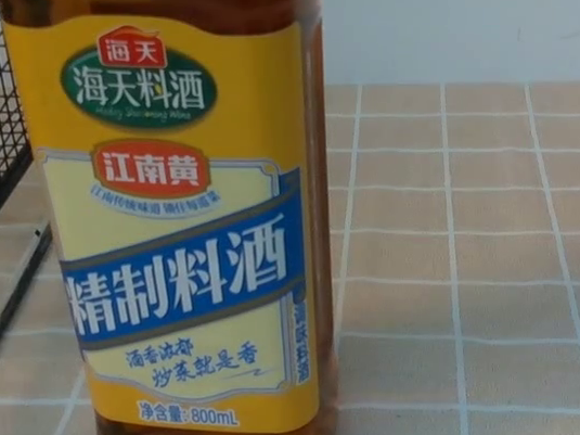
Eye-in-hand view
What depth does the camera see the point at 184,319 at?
284mm.
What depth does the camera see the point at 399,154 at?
527mm.
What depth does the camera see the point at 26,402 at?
368mm.
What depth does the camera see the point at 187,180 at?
258mm.
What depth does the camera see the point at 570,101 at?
572mm.
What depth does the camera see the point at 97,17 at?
237mm.
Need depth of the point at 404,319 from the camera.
404mm.
